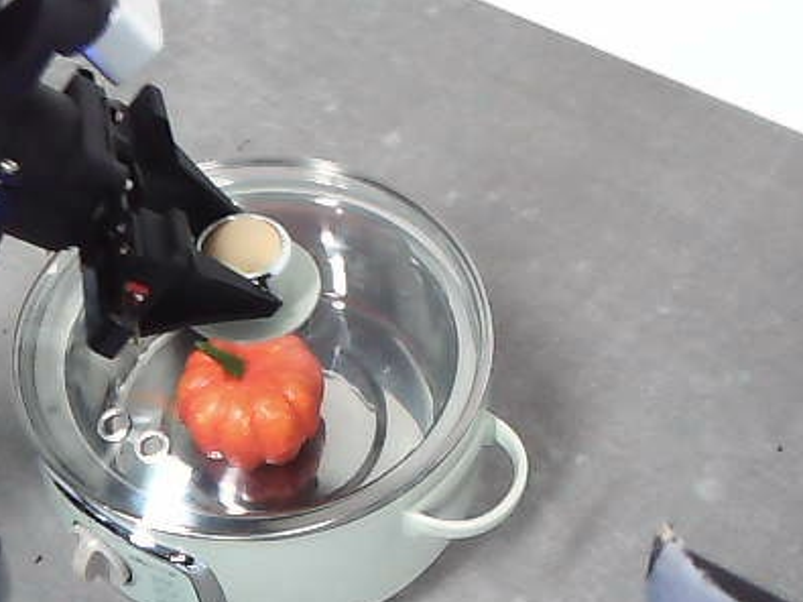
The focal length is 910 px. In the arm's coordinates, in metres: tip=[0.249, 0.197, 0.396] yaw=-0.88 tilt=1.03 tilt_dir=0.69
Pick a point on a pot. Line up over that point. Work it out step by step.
Pot: pixel (297, 572)
Going straight down, the gripper lands: below the image
Offset right in the image: about -0.010 m
Offset up in the image: about 0.133 m
Image right, in the arm's axes = (cos(yaw), sin(yaw)) = (cos(-0.88), sin(-0.88)) = (0.637, -0.771)
Image up, in the arm's axes = (-sin(yaw), cos(yaw)) = (0.771, 0.637)
Move = offset right * image right + offset up * image up = -0.010 * (0.637, -0.771) + 0.133 * (0.771, 0.637) = (0.096, 0.092) m
New position = tip + move = (0.249, 0.197) + (0.096, 0.092) = (0.345, 0.289) m
Length of the move = sqrt(0.096^2 + 0.092^2) = 0.133 m
Lined up before moving (within 0.02 m)? 0.133 >= 0.02, so no
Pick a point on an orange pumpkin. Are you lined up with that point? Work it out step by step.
Orange pumpkin: pixel (251, 401)
Going straight down, the gripper lands: below the image
Offset right in the image: about -0.036 m
Offset up in the image: about 0.226 m
Image right, in the arm's axes = (cos(yaw), sin(yaw)) = (cos(-0.88), sin(-0.88)) = (0.637, -0.771)
Image up, in the arm's axes = (-sin(yaw), cos(yaw)) = (0.771, 0.637)
Move = offset right * image right + offset up * image up = -0.036 * (0.637, -0.771) + 0.226 * (0.771, 0.637) = (0.151, 0.172) m
New position = tip + move = (0.249, 0.197) + (0.151, 0.172) = (0.400, 0.369) m
Length of the move = sqrt(0.151^2 + 0.172^2) = 0.229 m
Lined up (within 0.02 m)? 0.229 >= 0.02, so no
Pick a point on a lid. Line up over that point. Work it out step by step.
Lid: pixel (397, 306)
Going straight down, the gripper lands: below the image
Offset right in the image: about 0.044 m
Offset up in the image: about 0.304 m
Image right, in the arm's axes = (cos(yaw), sin(yaw)) = (cos(-0.88), sin(-0.88)) = (0.637, -0.771)
Image up, in the arm's axes = (-sin(yaw), cos(yaw)) = (0.771, 0.637)
Move = offset right * image right + offset up * image up = 0.044 * (0.637, -0.771) + 0.304 * (0.771, 0.637) = (0.262, 0.160) m
New position = tip + move = (0.249, 0.197) + (0.262, 0.160) = (0.511, 0.357) m
Length of the move = sqrt(0.262^2 + 0.160^2) = 0.307 m
Lined up before moving (within 0.02 m)? 0.307 >= 0.02, so no
